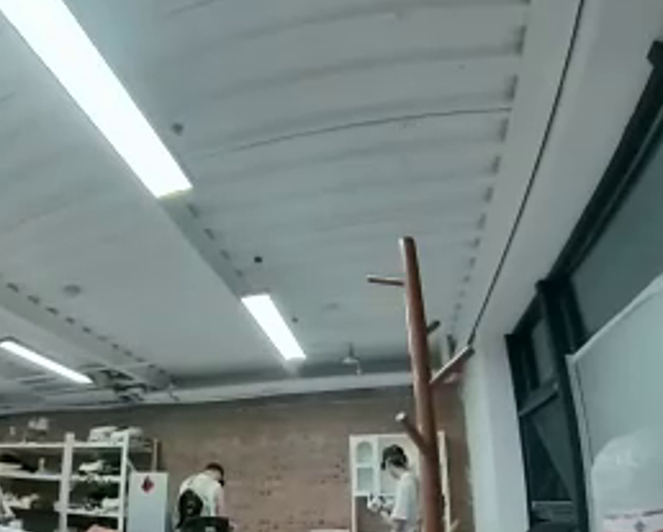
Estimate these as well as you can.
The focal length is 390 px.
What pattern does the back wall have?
Brick pattern
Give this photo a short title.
Workshop with a Coat Stand
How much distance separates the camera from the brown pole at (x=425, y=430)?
0.58 meters
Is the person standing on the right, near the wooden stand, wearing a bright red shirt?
No, that person is wearing a white shirt.
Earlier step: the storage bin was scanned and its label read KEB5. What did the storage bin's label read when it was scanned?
The storage bin's label read KEB5.
